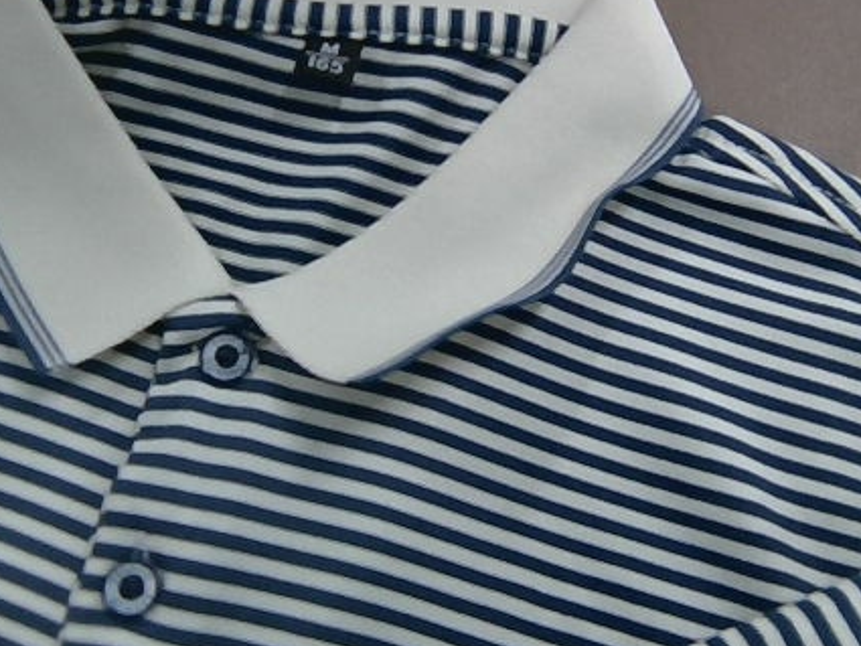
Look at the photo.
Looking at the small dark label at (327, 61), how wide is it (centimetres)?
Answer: 1.4 cm.
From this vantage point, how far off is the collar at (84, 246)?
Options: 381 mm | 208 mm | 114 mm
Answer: 208 mm
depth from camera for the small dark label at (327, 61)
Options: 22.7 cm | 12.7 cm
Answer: 22.7 cm
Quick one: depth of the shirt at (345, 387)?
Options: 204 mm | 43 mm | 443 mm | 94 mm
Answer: 204 mm
